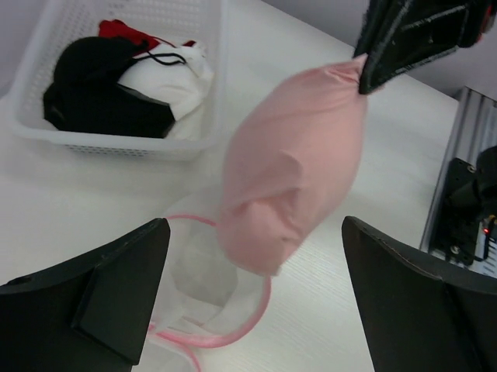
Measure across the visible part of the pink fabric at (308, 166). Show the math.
Actual span ≈ 7.5 cm
Opposite edges: (250, 114), (343, 198)
Span in the image = sqrt((343 - 250)^2 + (198 - 114)^2) = 125 px
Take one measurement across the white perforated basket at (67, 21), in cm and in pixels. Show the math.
Actual span ≈ 27.0 cm
Opposite edges: (16, 75), (224, 80)
Span in the image = sqrt((224 - 16)^2 + (80 - 75)^2) = 208 px
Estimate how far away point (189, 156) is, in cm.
47.2
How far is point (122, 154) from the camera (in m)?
0.460
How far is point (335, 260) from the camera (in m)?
0.456
